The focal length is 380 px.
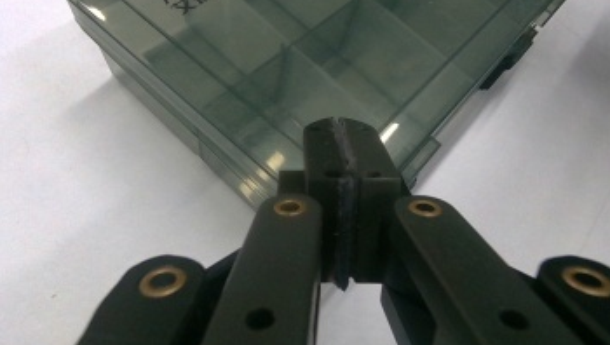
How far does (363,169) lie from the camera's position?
0.092 metres

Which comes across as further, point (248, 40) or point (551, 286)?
point (248, 40)

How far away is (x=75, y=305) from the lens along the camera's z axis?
0.137 metres

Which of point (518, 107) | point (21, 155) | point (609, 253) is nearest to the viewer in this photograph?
point (21, 155)

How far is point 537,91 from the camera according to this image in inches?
8.92

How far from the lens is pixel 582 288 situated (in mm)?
60

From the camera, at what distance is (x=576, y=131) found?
0.219 m

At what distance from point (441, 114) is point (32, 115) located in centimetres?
17.3

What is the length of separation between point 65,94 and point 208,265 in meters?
0.101

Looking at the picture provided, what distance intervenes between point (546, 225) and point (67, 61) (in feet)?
0.808

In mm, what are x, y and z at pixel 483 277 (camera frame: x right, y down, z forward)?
(29, 17, 61)

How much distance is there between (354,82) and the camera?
193mm

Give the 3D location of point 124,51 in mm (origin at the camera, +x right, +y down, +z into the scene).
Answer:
(-66, -44, 140)

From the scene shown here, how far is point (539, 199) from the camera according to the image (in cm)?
19.5

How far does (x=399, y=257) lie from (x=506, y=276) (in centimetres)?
2.3

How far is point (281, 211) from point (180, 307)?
0.030 metres

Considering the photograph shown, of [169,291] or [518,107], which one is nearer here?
[169,291]

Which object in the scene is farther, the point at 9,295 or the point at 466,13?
the point at 466,13

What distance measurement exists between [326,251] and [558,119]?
199mm

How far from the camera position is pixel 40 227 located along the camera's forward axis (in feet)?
0.479

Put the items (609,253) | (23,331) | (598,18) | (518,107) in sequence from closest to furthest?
1. (23,331)
2. (609,253)
3. (518,107)
4. (598,18)

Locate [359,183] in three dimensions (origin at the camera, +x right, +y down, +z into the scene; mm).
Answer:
(13, 3, 88)

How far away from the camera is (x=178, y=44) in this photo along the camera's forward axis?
5.72 inches
